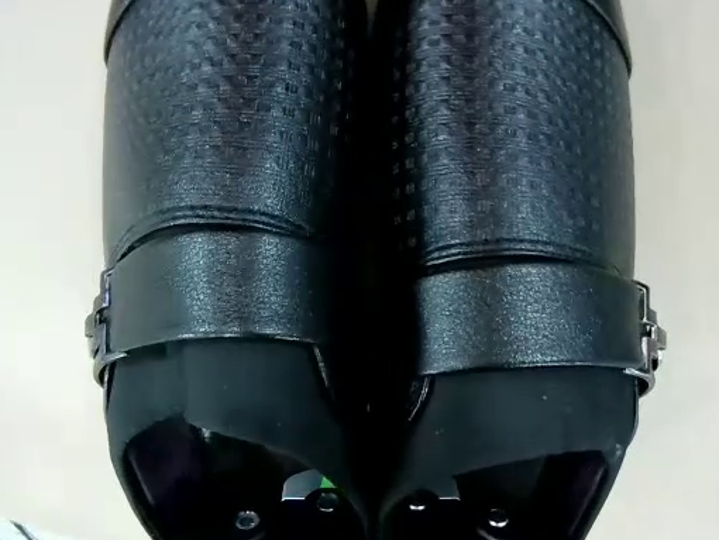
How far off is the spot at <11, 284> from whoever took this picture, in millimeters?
206 mm or so.
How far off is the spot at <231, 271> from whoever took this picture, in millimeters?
99 mm or so.
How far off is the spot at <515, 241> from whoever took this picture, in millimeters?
99 mm or so.
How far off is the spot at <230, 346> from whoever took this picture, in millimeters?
98 mm or so.
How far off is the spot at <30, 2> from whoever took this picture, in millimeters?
165 mm or so.
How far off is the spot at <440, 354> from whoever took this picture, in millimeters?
101 mm or so.
